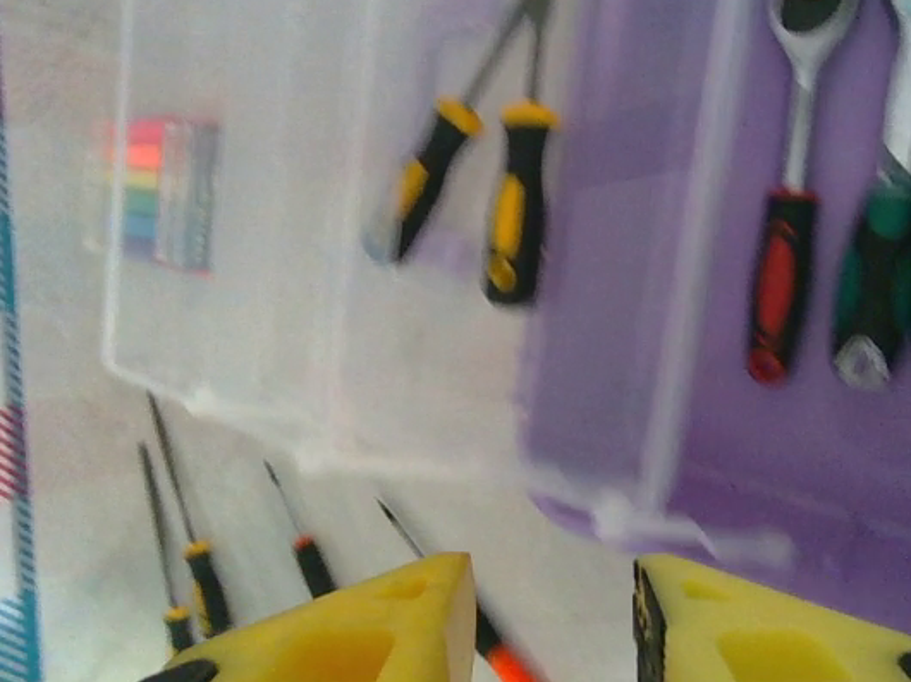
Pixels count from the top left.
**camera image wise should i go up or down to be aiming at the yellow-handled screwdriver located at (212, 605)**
down

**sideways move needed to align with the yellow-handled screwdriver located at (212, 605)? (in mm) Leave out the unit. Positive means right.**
-210

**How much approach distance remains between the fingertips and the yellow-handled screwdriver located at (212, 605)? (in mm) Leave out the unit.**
233

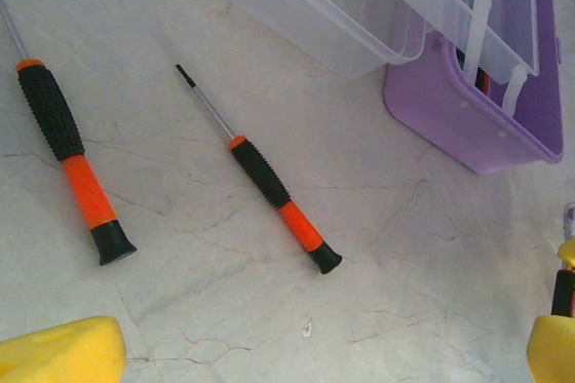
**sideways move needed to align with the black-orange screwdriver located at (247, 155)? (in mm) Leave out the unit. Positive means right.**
-42

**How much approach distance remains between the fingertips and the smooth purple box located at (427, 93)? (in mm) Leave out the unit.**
216

